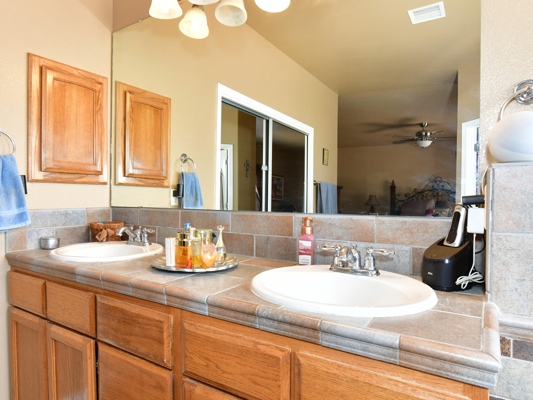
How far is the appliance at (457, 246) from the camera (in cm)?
103.0
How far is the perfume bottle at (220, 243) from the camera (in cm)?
128.0
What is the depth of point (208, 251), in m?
1.199
